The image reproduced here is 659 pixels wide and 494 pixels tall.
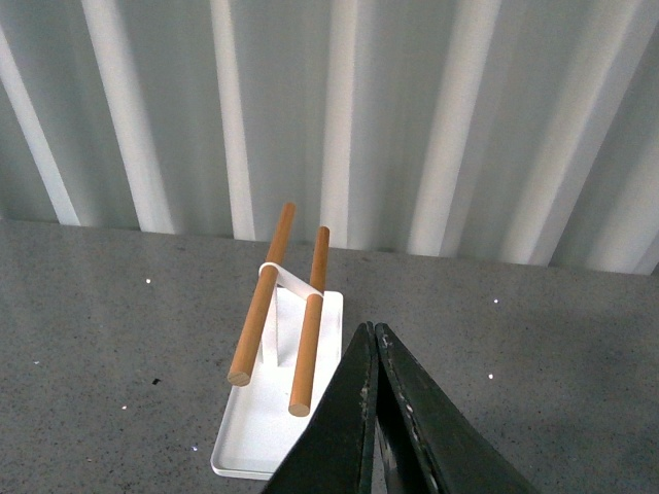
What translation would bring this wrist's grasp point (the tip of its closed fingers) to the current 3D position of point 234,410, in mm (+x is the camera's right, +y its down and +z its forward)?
(-98, 127, 284)

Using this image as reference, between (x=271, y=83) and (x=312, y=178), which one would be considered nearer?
(x=271, y=83)

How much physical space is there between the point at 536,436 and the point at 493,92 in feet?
1.299

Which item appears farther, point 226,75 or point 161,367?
point 226,75

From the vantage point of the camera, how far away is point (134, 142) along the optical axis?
0.569 meters

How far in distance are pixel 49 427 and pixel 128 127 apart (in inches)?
15.00

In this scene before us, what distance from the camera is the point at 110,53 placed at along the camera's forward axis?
1.636 ft

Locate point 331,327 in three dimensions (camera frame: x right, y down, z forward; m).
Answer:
(0.003, 0.088, 0.485)

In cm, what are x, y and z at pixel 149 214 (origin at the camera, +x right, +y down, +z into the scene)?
(-28.2, -6.1, 64.5)

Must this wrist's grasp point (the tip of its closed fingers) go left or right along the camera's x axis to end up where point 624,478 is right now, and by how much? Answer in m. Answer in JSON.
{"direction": "right", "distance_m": 0.248}

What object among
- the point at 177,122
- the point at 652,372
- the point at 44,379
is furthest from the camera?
the point at 177,122

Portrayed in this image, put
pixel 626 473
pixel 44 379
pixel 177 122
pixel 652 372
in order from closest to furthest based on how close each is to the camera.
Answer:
pixel 626 473, pixel 44 379, pixel 652 372, pixel 177 122

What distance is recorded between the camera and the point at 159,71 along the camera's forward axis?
53.3cm

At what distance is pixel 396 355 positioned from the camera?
0.084 m

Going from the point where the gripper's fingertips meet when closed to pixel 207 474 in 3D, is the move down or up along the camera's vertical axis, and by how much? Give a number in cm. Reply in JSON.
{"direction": "down", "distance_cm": 16.2}

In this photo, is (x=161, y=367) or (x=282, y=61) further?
(x=282, y=61)

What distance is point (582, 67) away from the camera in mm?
493

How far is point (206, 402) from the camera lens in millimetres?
396

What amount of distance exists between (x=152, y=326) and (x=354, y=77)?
380mm

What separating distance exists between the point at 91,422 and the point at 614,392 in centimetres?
52.5

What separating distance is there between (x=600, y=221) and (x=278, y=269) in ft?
1.780

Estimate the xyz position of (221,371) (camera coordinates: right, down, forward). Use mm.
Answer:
(-112, 124, 429)

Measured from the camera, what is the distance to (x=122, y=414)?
15.02 inches

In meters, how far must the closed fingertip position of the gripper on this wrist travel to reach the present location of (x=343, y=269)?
0.502

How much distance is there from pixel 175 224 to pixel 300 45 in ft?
1.097

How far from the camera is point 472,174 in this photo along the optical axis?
0.576 metres

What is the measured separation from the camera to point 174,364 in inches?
17.08
